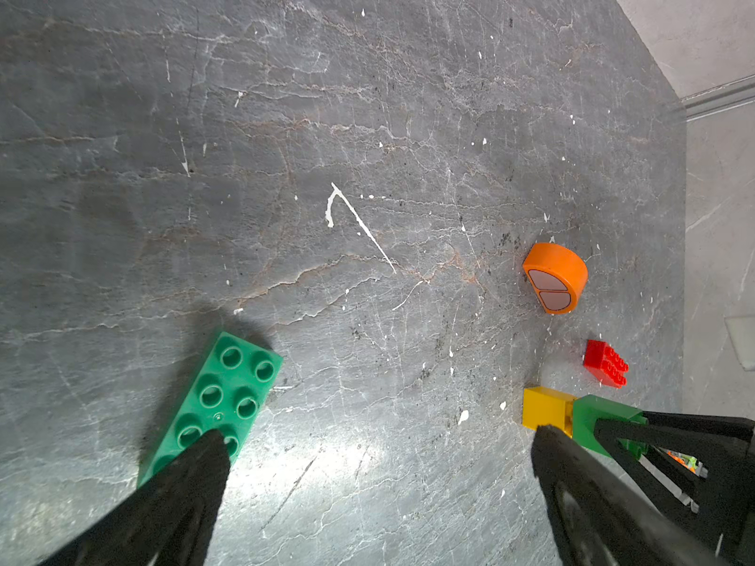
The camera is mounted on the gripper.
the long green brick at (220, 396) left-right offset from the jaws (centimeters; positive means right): -7.1
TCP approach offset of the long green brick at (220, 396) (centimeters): 3.7
